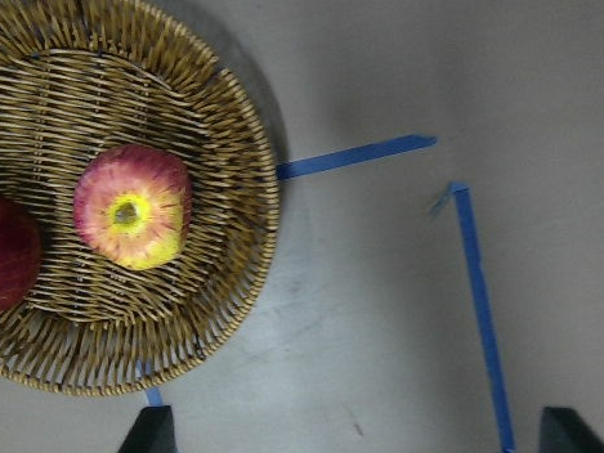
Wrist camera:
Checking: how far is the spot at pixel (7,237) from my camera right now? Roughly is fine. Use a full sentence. The z-distance from the camera to the spot at pixel (7,237) is 348 mm.
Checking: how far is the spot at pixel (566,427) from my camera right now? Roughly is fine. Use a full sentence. The z-distance from the camera to the spot at pixel (566,427) is 127 mm.
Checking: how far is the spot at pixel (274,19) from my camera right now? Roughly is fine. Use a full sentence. The z-distance from the camera to the spot at pixel (274,19) is 362 mm.
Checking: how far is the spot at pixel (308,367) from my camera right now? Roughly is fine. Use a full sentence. The z-distance from the camera to the spot at pixel (308,367) is 422 mm.
